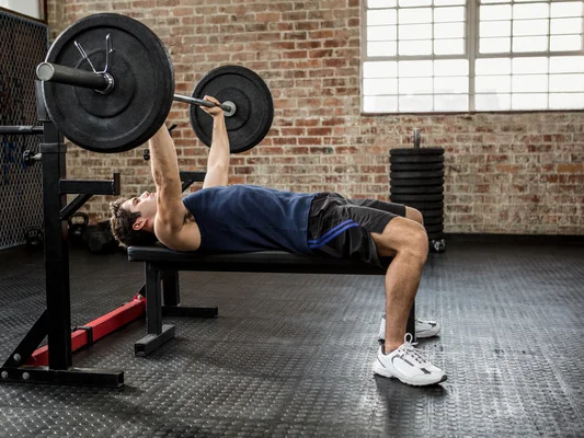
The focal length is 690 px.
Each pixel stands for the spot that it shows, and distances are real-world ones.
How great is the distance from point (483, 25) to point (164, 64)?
411cm

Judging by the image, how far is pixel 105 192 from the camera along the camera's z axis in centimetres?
218

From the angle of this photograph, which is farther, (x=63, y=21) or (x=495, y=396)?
(x=63, y=21)

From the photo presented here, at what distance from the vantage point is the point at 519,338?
277cm

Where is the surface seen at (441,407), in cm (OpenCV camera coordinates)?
(44, 56, 203)

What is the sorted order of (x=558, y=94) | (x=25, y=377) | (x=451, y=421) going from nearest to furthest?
(x=451, y=421), (x=25, y=377), (x=558, y=94)

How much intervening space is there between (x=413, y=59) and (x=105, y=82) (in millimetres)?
4003

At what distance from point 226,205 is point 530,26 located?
3.99 m

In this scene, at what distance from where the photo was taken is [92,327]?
2.76 metres

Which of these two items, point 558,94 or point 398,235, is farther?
point 558,94

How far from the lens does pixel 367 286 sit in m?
3.89

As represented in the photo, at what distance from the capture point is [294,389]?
222 cm

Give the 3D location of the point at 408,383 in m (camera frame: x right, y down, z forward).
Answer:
(0.37, 0.53, 2.22)

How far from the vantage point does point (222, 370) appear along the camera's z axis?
2413mm

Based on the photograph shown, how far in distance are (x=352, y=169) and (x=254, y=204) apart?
3.39 metres

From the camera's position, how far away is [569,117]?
540cm

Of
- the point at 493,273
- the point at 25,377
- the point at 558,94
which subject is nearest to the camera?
the point at 25,377

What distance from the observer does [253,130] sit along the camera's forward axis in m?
3.54

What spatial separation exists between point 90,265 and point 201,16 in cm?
239

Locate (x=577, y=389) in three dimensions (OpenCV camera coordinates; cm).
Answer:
(90, 53, 217)

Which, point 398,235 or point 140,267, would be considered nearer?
point 398,235

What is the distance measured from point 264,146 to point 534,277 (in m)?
2.58

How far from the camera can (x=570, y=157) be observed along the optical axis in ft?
17.8
